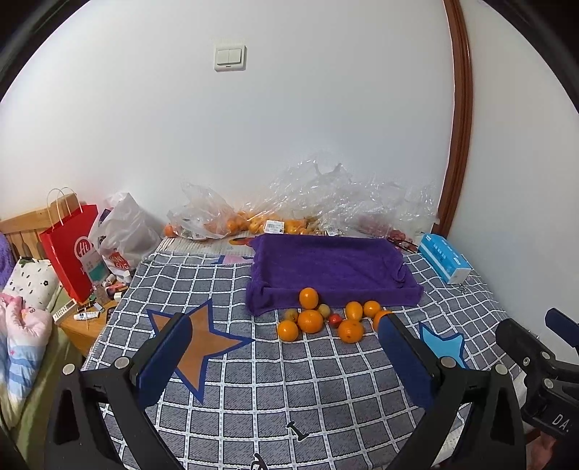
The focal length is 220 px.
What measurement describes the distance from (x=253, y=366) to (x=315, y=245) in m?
0.35

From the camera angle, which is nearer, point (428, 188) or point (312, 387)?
point (312, 387)

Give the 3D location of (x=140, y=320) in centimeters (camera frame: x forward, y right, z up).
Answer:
(31.4, -25.2, -12.0)

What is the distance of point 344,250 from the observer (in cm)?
55.6

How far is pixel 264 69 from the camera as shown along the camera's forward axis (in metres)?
0.47

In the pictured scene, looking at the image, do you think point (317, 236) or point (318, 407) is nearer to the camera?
point (318, 407)

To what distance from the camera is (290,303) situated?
384 mm

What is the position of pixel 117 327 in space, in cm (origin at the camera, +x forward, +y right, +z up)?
(28.5, -28.9, -13.1)

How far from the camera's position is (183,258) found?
483 mm

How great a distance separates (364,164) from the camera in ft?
2.05

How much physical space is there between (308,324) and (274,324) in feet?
0.19

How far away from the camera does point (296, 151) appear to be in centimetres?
59.9

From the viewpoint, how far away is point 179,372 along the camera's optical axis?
252 millimetres

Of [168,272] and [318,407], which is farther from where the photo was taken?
[168,272]

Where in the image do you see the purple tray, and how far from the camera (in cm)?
[326,268], 49.5 cm

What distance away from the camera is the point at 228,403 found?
0.23 m

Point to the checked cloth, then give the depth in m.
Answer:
(290, 398), 0.240 m

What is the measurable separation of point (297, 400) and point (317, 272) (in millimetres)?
285

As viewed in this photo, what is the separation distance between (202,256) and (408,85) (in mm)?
798
